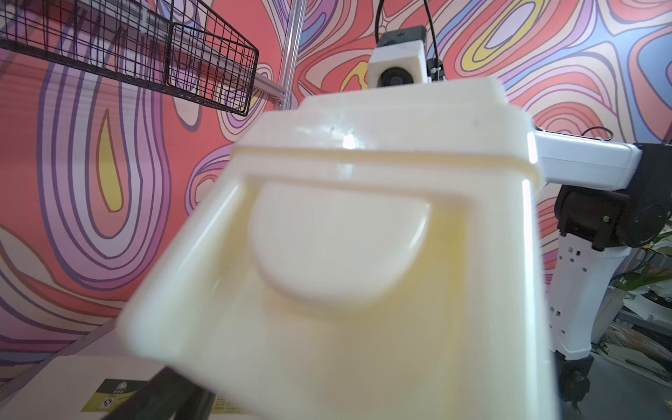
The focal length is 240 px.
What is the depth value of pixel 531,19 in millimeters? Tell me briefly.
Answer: 573mm or so.
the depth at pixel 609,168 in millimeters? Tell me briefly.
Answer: 303mm.
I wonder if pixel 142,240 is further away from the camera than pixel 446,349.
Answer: Yes.
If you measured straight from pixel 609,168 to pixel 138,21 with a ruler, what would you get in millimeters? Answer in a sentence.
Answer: I get 654mm.
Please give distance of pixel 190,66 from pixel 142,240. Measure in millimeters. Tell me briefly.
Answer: Just about 311mm.
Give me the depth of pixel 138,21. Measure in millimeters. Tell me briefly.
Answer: About 320mm.
